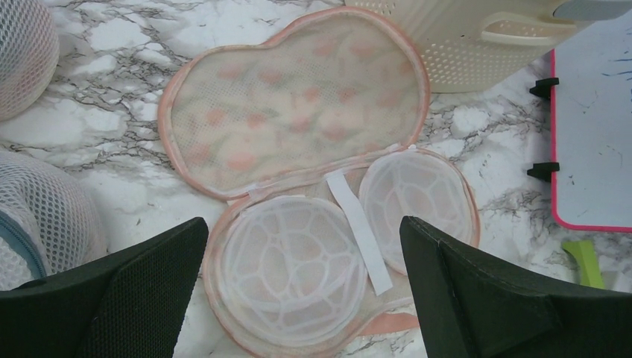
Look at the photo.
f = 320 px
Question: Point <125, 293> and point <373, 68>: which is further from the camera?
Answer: My answer is point <373, 68>.

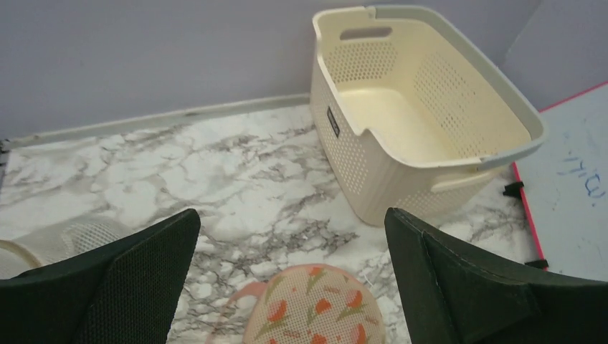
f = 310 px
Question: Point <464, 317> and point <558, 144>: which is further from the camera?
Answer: My answer is point <558, 144>.

